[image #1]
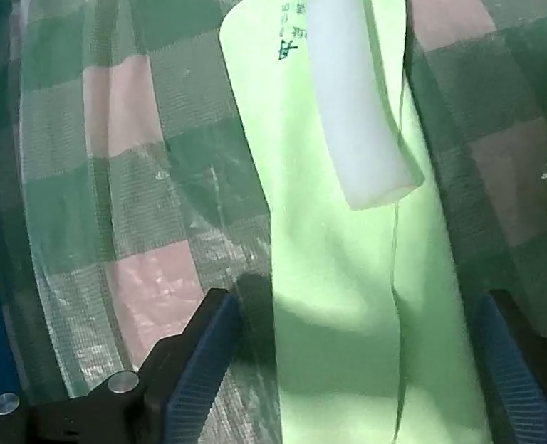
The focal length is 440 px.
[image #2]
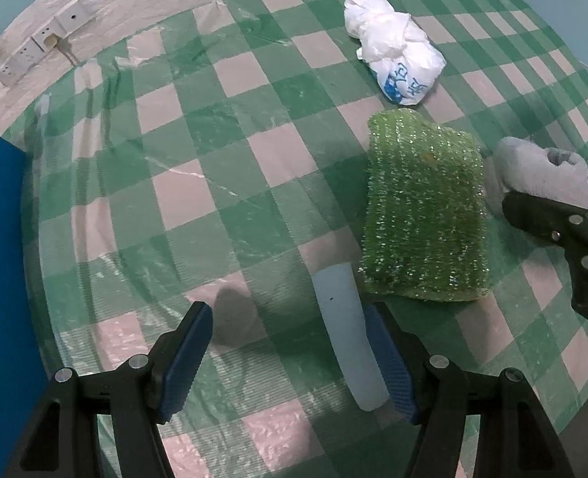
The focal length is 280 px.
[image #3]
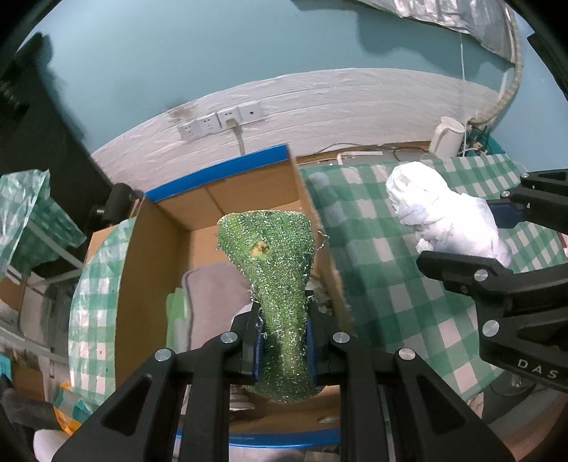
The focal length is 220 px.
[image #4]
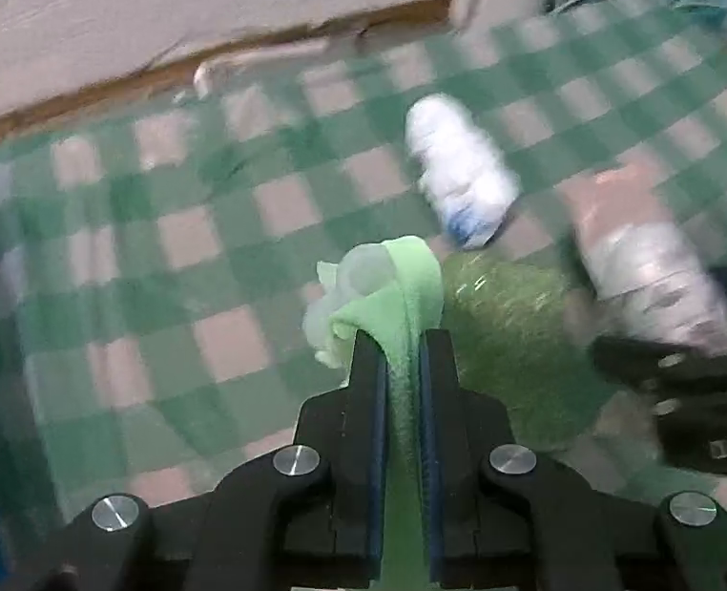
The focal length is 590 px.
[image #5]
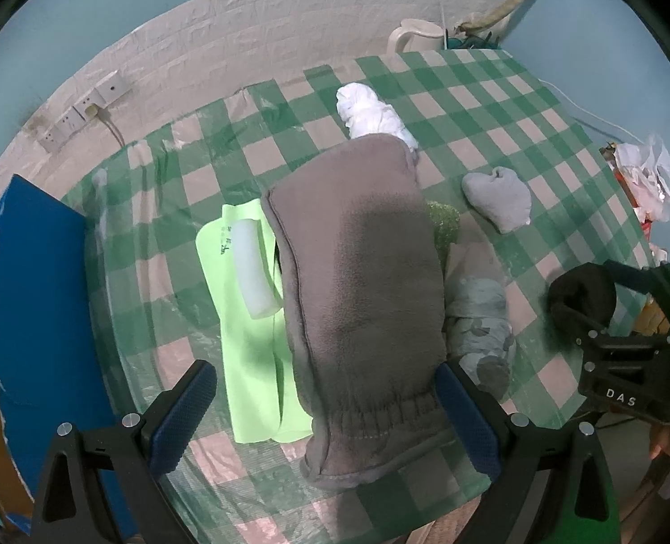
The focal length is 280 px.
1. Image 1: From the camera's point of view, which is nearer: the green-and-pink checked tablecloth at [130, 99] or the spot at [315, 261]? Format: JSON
{"result": "spot at [315, 261]"}
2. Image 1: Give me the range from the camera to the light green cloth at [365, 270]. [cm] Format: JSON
{"result_cm": 11.9}
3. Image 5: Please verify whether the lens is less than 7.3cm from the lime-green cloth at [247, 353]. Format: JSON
{"result": false}
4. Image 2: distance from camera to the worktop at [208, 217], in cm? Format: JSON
{"result_cm": 14.0}
